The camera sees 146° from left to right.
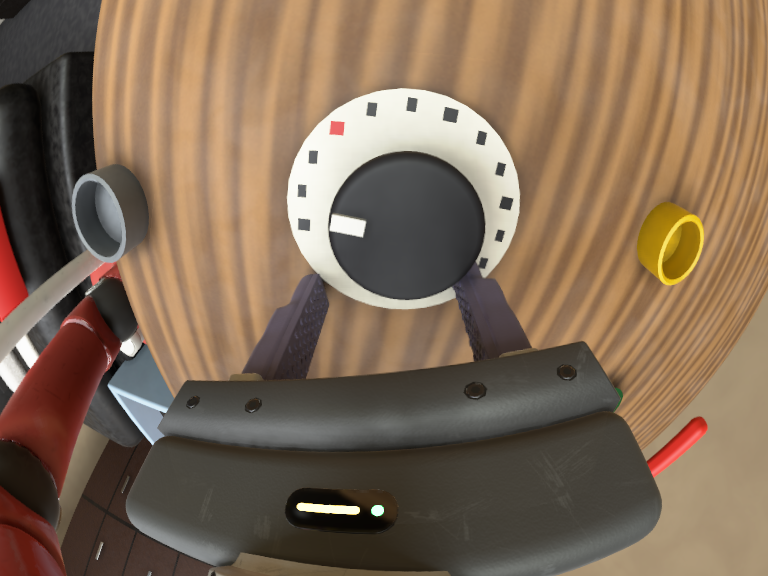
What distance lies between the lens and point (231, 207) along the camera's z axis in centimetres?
13.9

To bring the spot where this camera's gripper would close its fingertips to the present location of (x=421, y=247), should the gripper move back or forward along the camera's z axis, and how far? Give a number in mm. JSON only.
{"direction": "back", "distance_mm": 43}

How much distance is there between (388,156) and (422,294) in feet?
0.183

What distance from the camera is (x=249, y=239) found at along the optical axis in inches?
5.86

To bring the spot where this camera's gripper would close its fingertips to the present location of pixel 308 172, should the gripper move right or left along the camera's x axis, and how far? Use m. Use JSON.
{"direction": "left", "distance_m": 0.035}

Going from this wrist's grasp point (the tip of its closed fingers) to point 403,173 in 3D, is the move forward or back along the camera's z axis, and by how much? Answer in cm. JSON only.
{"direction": "back", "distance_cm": 5.7}

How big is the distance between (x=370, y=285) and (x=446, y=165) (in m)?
0.054

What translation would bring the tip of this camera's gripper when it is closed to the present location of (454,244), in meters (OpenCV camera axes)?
(0.025, -0.012, -0.044)

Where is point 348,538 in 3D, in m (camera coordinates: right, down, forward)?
(-0.005, 0.038, 0.034)

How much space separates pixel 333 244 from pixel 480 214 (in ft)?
0.182

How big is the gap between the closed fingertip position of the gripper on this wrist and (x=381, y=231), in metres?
0.048

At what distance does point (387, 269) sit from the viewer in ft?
0.379

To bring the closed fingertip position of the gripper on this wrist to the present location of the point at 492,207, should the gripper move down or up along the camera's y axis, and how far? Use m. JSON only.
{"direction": "up", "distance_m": 0.033}

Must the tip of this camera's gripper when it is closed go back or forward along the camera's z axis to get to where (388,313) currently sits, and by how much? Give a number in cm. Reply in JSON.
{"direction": "forward", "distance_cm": 1.9}

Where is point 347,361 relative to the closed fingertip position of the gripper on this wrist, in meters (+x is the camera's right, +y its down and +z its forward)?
(-0.026, 0.053, 0.042)

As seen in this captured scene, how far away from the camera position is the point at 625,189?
123mm

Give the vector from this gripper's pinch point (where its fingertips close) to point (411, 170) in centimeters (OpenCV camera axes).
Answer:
(0.8, -3.5, -5.8)

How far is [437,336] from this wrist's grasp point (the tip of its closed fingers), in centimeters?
5.4

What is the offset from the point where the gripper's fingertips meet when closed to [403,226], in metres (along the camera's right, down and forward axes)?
(0.005, -0.018, -0.047)

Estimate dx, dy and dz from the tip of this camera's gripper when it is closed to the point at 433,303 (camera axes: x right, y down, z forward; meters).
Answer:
(0.025, 0.012, 0.007)
